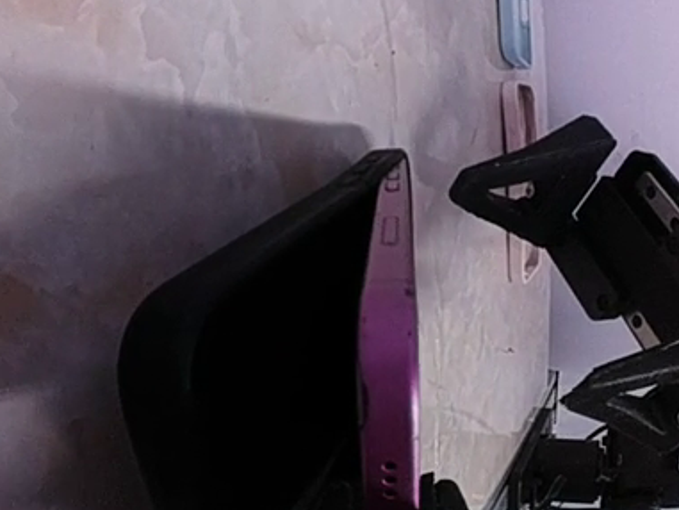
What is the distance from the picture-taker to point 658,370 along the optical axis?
183mm

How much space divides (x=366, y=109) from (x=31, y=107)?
0.454 feet

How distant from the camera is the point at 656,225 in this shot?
0.251m

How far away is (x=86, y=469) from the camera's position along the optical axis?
10.6cm

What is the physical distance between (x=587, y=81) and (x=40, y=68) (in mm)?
733

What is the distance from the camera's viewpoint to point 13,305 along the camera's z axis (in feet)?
0.302

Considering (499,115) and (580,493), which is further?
(580,493)

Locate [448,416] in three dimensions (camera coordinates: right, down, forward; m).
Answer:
(0.055, 0.084, 0.316)

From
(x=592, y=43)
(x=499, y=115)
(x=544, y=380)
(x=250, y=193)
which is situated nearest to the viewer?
(x=250, y=193)

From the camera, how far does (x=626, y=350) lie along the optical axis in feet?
2.352

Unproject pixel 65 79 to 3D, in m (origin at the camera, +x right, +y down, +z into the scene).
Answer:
(-0.048, -0.029, 0.099)

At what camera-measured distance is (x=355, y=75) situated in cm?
20.6

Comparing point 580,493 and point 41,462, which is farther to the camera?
point 580,493

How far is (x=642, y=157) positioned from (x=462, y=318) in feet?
0.418

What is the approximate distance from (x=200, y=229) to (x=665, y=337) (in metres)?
0.203

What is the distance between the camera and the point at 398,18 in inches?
9.48

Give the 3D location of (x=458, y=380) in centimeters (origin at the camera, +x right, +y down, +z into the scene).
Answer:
(6.3, 6.8, 32.9)

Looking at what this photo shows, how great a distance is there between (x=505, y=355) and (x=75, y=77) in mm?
395

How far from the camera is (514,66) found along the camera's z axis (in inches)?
18.39

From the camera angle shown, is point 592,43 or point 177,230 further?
point 592,43

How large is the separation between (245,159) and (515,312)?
14.74 inches

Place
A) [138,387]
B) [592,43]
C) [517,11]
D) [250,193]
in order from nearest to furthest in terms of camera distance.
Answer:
[138,387] < [250,193] < [517,11] < [592,43]

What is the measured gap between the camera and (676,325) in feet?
0.771
